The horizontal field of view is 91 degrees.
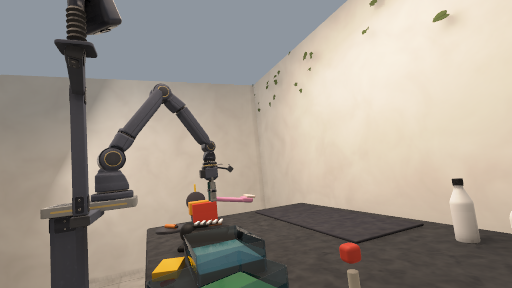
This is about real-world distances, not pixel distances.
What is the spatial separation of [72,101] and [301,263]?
84.1 cm

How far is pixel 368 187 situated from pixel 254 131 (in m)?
2.075

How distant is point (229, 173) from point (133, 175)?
1.194 m

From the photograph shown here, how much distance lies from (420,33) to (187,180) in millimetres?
2801

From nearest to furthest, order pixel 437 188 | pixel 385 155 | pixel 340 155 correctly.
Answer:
1. pixel 437 188
2. pixel 385 155
3. pixel 340 155

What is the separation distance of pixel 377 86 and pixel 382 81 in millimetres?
50

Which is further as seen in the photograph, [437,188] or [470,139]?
[437,188]

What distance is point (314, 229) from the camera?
1.228 m

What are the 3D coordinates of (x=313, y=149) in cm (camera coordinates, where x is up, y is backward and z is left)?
(-5.5, -252.9, -57.2)

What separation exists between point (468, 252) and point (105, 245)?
3.215 meters

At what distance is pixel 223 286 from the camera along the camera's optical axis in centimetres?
63.4

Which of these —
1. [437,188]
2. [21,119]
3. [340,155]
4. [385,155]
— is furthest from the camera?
[21,119]

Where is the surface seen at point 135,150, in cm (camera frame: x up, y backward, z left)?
(-7.9, -308.6, 146.2)

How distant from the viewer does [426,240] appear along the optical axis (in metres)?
0.946

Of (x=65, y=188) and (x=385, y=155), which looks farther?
(x=65, y=188)

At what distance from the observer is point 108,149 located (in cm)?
88.1

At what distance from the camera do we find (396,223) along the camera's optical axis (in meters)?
1.178

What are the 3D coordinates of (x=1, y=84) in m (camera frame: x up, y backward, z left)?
(0.625, -2.673, 2.675)

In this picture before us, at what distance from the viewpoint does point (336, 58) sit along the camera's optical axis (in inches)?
85.20

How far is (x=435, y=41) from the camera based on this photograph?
143.1cm

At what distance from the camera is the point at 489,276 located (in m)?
0.640

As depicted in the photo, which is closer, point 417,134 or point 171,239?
point 171,239

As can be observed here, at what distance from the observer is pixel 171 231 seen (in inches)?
58.61
